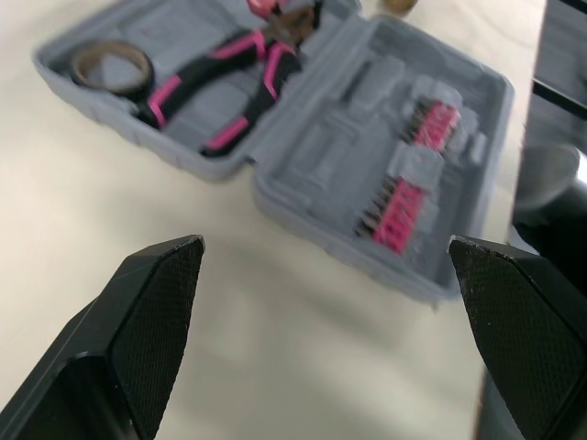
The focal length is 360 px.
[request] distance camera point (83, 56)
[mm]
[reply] Its depth is about 196 mm.
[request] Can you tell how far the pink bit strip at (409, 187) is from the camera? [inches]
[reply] Its depth is about 7.9 in.
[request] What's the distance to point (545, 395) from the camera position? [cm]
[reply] Approximately 6.4 cm.
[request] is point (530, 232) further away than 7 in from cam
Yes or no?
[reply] yes
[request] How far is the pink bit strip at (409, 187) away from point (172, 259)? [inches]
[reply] The distance is about 6.0 in.
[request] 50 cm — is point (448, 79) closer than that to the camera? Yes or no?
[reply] yes
